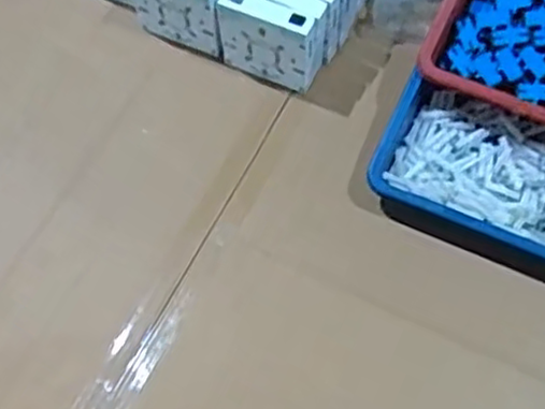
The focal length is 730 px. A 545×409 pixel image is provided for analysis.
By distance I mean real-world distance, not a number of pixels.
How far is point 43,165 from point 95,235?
0.092 meters

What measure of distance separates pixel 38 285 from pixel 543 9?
0.479 meters

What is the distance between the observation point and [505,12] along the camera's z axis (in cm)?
61.7

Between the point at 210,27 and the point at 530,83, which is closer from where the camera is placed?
the point at 530,83

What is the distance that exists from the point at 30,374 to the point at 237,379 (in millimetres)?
163

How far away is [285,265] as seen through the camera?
2.022ft

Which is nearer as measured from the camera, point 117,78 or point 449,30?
point 449,30

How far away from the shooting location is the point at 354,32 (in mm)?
716

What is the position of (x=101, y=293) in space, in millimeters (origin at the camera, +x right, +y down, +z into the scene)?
(-142, 74, 603)

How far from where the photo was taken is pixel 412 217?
616 mm

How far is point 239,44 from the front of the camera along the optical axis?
66.3cm

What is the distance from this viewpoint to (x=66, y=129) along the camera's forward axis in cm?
68.9

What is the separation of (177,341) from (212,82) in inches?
10.06

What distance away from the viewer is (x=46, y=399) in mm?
560

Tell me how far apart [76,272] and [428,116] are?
0.330 metres

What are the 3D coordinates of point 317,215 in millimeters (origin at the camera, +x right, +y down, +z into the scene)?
(39, 9, 629)

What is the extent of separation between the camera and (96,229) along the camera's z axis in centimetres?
63.4

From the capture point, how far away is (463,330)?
602 millimetres

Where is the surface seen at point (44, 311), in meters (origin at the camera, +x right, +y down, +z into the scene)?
(-0.189, 0.089, 0.600)

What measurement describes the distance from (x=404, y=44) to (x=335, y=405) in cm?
34.1
